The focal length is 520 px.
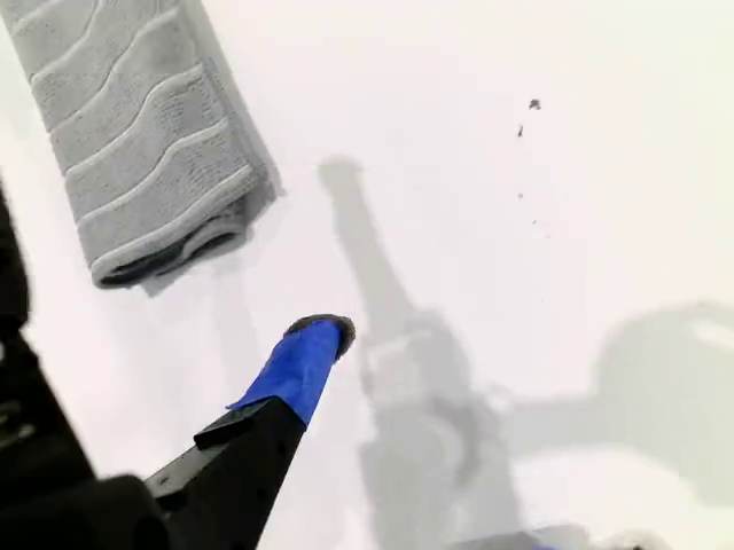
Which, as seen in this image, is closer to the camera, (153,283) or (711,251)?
(711,251)

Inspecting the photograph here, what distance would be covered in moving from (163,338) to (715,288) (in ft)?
0.800

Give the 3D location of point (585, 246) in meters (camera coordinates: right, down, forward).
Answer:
(0.069, -0.009, 0.167)

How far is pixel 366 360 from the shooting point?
213 mm

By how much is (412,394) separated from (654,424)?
0.083 meters

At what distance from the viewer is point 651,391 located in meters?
0.162

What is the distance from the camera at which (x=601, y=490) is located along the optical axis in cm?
17.2

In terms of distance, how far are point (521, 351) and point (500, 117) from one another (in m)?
0.080

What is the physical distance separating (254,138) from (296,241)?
0.158 ft

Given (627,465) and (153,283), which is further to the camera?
(153,283)

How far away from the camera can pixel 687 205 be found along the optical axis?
15.1cm

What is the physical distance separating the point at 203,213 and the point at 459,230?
0.113m

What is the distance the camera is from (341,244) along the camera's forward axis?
8.34 inches

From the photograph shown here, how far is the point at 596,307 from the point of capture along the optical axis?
0.549 ft

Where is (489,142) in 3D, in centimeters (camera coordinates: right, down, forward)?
(4.0, -4.5, 17.7)

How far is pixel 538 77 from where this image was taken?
0.166 meters

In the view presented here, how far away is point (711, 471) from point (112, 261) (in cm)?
24.7

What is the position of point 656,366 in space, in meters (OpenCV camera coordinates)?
(0.088, 0.028, 0.161)

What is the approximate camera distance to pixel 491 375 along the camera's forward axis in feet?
0.617

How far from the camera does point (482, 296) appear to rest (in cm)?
18.6
